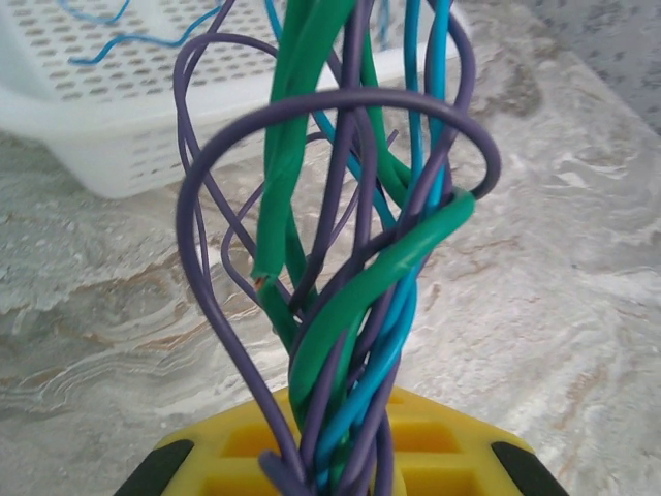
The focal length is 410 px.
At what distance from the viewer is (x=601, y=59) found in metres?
0.586

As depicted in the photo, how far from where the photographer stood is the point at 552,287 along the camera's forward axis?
31.8cm

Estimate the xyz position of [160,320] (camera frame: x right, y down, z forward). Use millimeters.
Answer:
(-90, 37, 208)

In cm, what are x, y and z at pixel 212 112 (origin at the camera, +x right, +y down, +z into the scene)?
(-4.6, -5.0, 14.9)

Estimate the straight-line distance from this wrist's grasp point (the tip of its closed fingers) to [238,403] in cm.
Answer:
12.8

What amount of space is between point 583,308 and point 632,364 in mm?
54

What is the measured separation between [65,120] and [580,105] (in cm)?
53.8

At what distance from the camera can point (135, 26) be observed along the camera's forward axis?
28.7 cm

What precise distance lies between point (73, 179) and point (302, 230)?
13.4 centimetres

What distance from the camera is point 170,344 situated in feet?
0.670

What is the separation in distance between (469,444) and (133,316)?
0.188 metres

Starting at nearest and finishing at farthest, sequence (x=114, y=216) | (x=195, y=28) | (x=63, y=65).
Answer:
(x=114, y=216)
(x=63, y=65)
(x=195, y=28)

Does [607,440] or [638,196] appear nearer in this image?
[607,440]

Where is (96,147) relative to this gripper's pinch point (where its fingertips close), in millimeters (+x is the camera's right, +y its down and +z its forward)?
(-97, -76, 68)

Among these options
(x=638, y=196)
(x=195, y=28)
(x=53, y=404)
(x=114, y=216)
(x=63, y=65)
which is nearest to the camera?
(x=53, y=404)

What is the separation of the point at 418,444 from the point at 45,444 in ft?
0.572

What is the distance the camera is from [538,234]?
344mm

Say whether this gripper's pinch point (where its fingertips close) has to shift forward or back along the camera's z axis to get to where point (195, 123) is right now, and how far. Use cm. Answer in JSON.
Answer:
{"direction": "forward", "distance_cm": 5.5}

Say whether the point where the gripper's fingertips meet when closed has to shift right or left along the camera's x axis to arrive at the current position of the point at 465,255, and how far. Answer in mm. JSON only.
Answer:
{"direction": "right", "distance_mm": 96}

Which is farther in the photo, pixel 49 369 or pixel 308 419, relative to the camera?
pixel 49 369

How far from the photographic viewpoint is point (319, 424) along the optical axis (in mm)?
62

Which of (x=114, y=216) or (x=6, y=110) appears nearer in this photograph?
(x=6, y=110)

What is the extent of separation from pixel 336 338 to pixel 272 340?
0.171 meters

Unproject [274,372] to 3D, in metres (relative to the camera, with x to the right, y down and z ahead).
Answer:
(-0.033, 0.066, 0.215)

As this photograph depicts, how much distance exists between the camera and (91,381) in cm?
18.5

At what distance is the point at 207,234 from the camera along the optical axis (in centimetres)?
23.9

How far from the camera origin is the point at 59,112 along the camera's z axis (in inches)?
4.98
